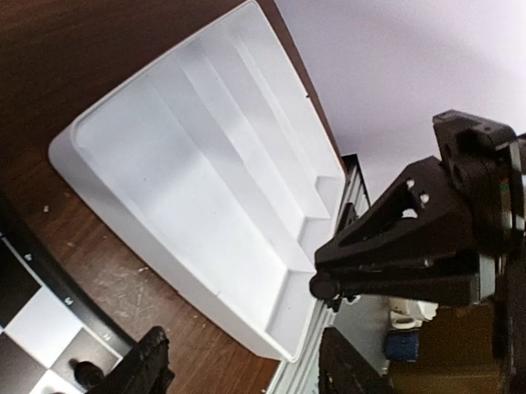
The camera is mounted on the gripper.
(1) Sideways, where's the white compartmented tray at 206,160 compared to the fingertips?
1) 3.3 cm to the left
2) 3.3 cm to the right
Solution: 1)
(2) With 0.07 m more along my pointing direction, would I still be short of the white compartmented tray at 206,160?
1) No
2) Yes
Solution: 2)
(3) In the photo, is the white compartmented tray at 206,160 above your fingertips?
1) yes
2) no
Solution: 1)
